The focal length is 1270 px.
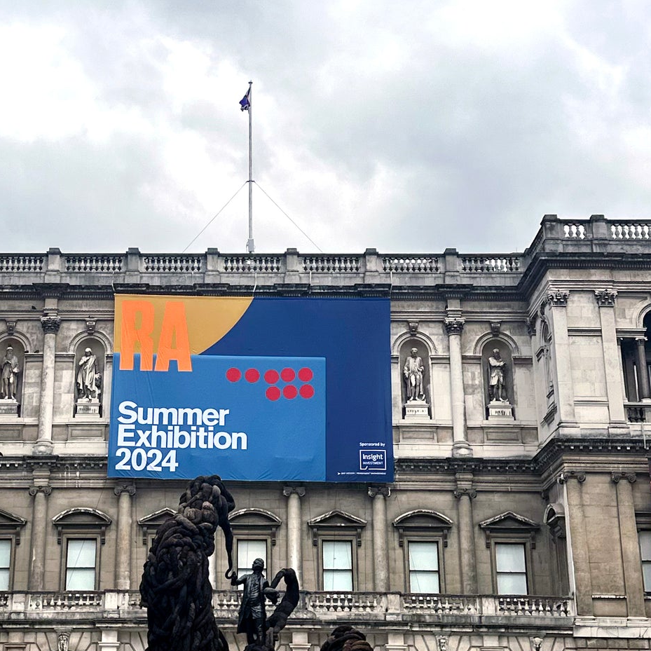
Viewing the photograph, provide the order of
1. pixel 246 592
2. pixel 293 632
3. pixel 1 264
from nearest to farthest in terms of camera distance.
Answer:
1. pixel 246 592
2. pixel 293 632
3. pixel 1 264

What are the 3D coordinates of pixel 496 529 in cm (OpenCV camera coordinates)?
(619, 742, 4672)

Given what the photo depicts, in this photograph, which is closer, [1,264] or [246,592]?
[246,592]

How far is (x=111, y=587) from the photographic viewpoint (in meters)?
44.8

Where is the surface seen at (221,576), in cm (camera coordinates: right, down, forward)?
(-372, 891, 4499)

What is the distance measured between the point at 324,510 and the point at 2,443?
12.2 m

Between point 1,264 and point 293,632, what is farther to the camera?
point 1,264

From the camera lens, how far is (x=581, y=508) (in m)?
44.2

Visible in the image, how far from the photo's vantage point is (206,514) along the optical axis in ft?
80.3

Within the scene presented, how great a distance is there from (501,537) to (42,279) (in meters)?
19.8

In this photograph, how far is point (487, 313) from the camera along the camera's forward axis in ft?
162

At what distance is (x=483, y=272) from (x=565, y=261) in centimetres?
422

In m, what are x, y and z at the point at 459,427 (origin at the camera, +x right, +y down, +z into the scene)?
(4.93, 3.77, 47.51)

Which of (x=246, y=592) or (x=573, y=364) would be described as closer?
(x=246, y=592)

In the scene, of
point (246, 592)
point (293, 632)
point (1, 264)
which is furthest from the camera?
point (1, 264)

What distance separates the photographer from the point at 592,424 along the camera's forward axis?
4507cm

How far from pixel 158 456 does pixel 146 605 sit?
21.1 metres

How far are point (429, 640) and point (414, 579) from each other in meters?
3.76

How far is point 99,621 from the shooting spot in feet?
138

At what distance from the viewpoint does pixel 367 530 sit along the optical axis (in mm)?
46198

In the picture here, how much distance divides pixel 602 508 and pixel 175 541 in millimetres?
23895

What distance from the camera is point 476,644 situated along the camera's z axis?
42.9 m

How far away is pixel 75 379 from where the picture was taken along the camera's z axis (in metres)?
47.6
